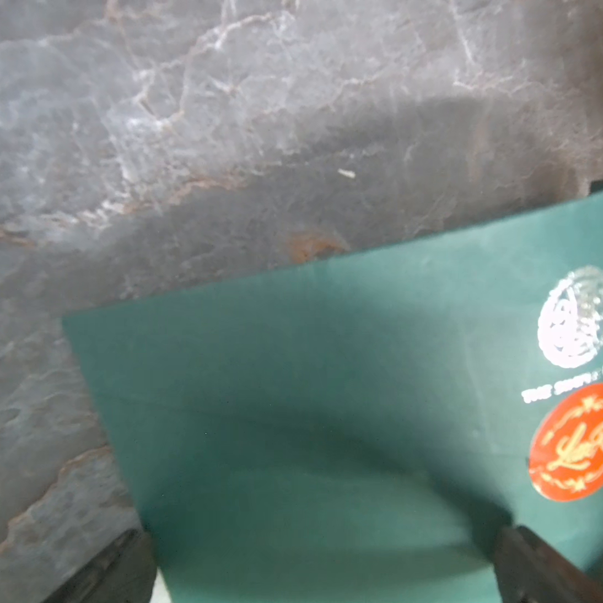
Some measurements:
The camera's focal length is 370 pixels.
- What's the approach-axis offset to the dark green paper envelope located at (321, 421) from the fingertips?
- 0.9 centimeters or so.
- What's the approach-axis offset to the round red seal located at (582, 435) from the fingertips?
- 1.6 centimeters or so.
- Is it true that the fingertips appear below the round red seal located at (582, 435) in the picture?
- Yes.
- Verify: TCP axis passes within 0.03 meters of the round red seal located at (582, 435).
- no
